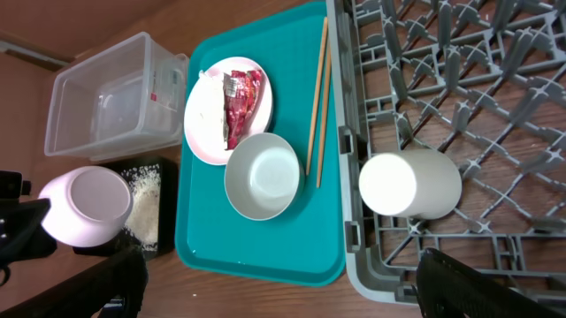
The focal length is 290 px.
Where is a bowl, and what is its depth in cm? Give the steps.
Location: (263, 177)
Edges: (244, 141), (280, 213)
Span in pixels = √((280 − 244)² + (213 − 141)²) = 80 px
True span ≈ 11.5 cm
Depth = focal length × true span / span in pixels = 290 × 11.5 / 80 = 41.7 cm
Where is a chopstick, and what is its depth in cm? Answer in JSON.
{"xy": [313, 124], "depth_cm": 41.1}
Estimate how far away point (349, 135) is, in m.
0.302
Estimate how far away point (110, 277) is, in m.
0.076
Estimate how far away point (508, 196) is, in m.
0.291
